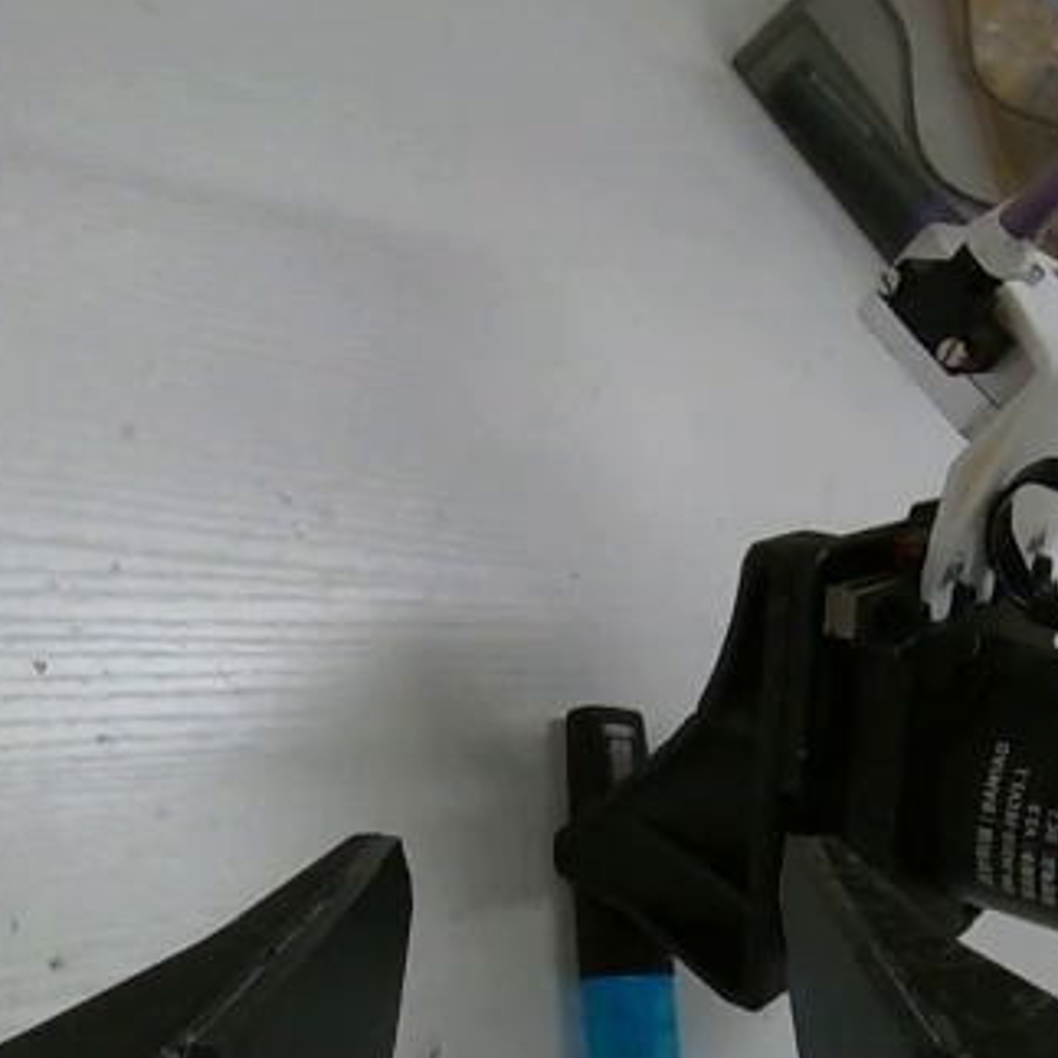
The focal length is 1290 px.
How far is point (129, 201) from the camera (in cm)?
31.1
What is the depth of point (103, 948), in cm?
26.4
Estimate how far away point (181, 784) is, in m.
0.283
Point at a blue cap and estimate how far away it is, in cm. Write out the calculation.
Location: (627, 1010)
Endpoints: (587, 1043), (675, 1036)
Span in the image = √((675 − 587)² + (1043 − 1036)²) = 88 px
Physical span ≈ 2.2 cm
Distance = focal length × physical span ÷ span in the image = 1290 × 2.2 ÷ 88 = 32.3 cm
